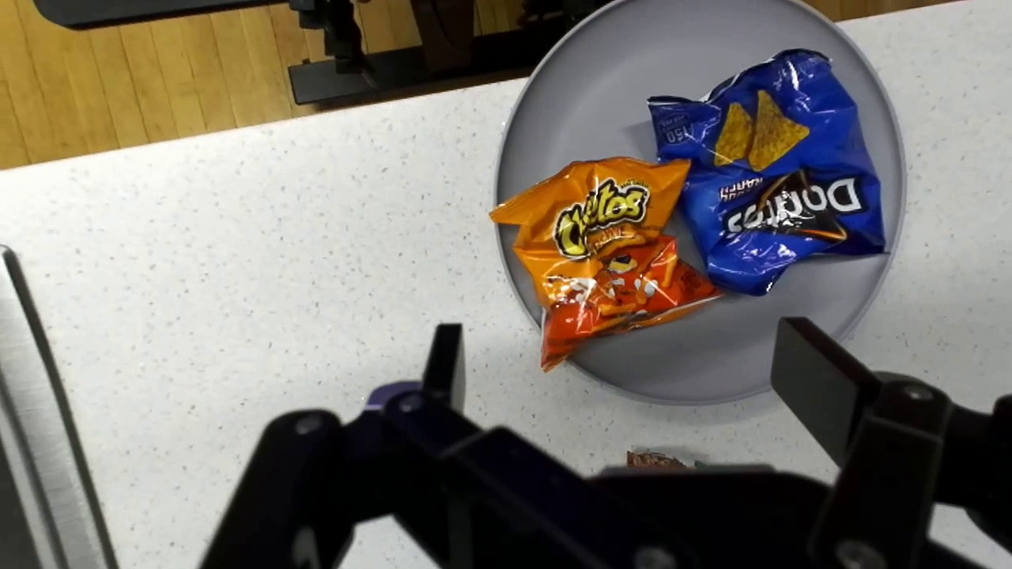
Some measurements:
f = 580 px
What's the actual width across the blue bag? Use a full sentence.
The blue bag measures 0.113 meters across.
